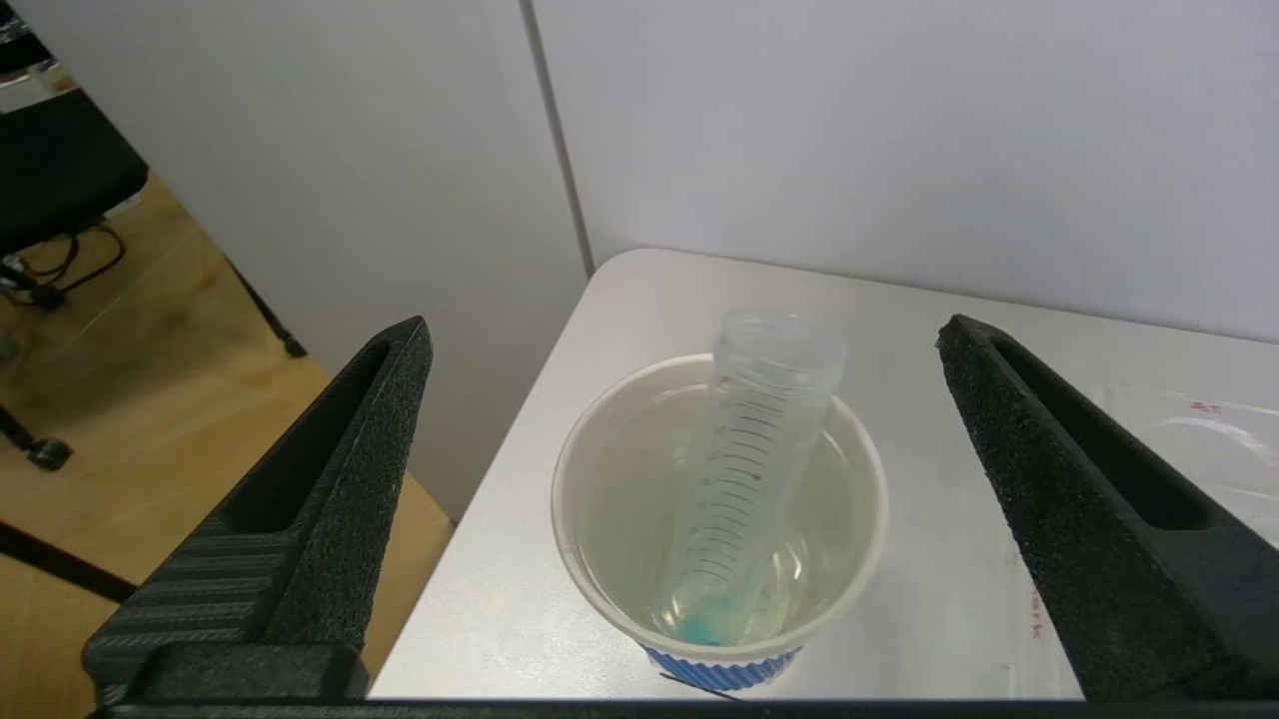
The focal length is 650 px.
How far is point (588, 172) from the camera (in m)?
0.335
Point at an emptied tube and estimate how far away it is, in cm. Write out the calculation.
Position in the image: (743, 479)
Edges: (692, 467), (795, 490)
Size in the image = √((795 - 692)² + (490 - 467)²) = 106 px
Actual size ≈ 2.9 cm
Depth = focal length · actual size / size in the image = 650 · 2.9 / 106 = 17.8 cm
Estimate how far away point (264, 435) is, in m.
1.337
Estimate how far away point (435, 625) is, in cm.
25.3
